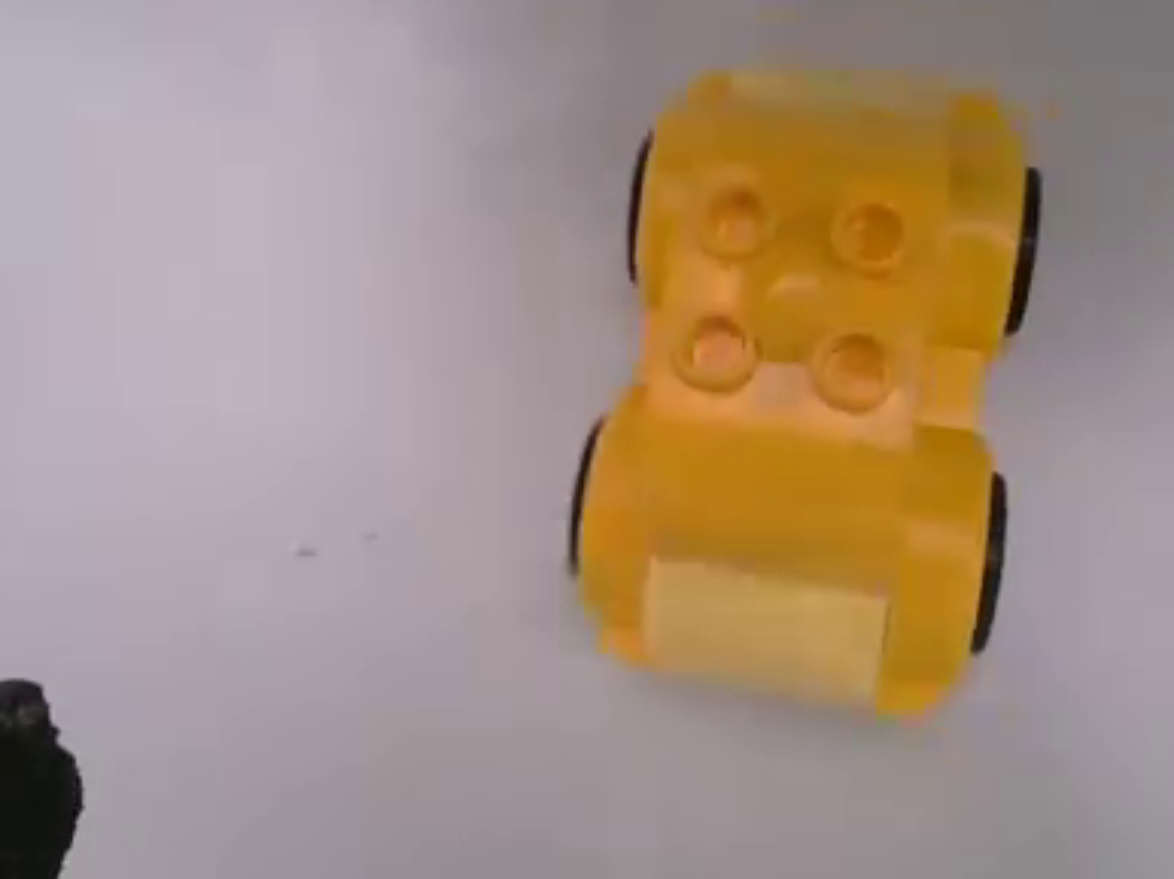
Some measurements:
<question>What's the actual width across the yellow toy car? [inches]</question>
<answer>around 1.9 inches</answer>
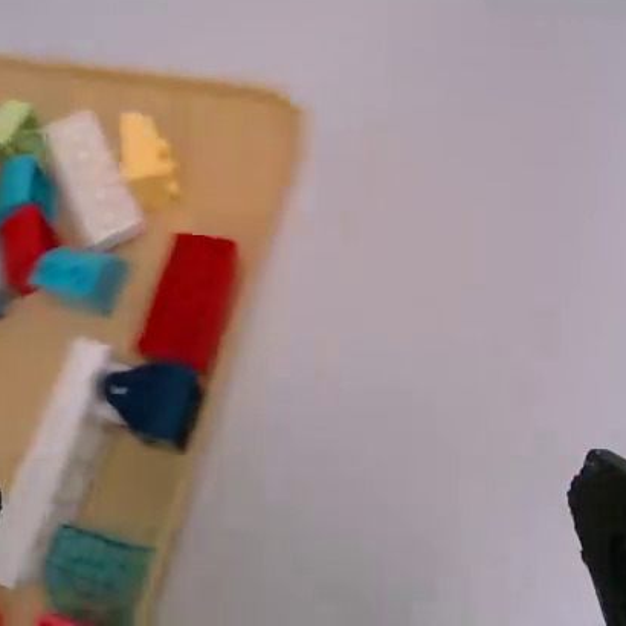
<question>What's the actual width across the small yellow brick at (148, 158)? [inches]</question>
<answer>around 1.1 inches</answer>
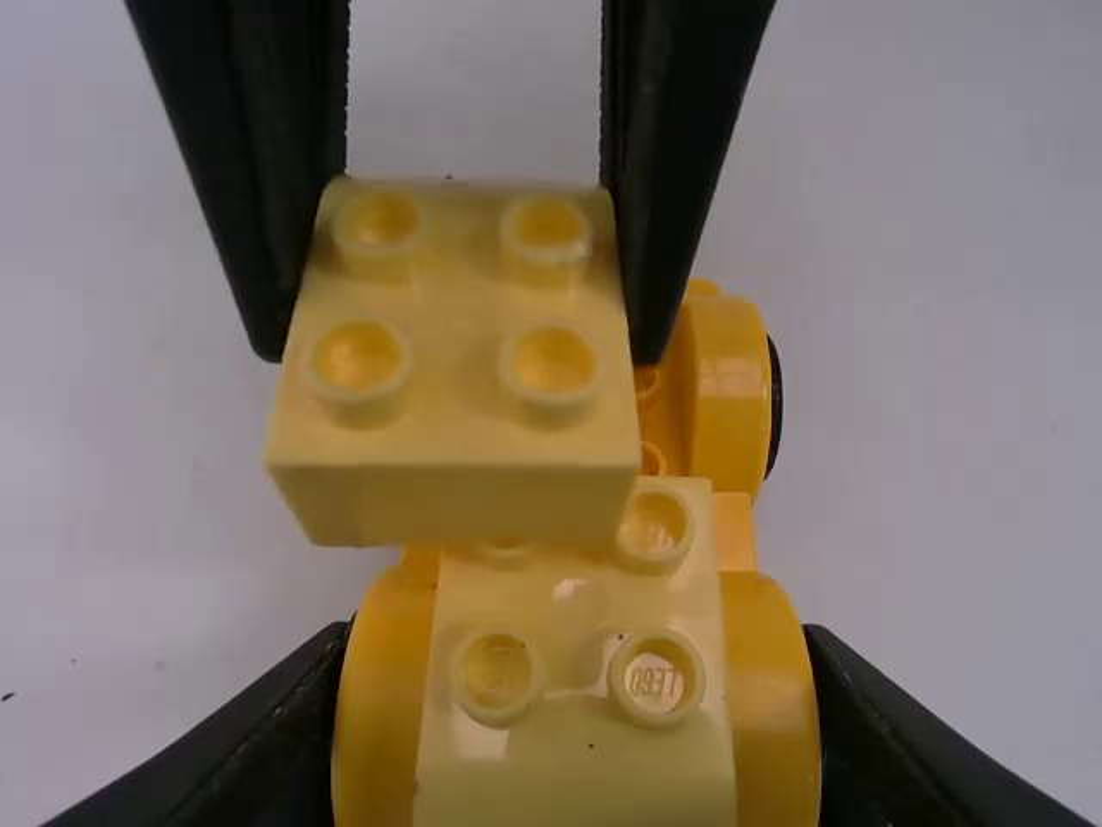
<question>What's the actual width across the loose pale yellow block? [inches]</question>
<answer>around 1.3 inches</answer>
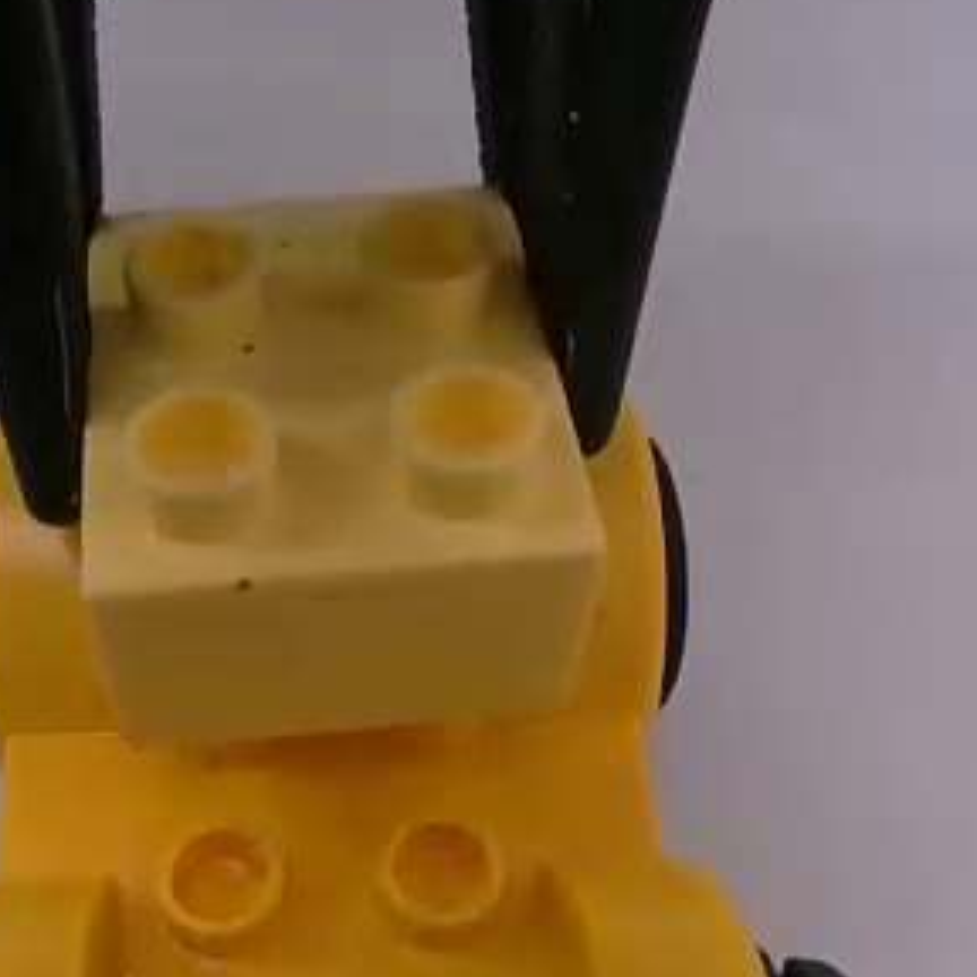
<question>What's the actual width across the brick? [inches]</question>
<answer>around 1.2 inches</answer>
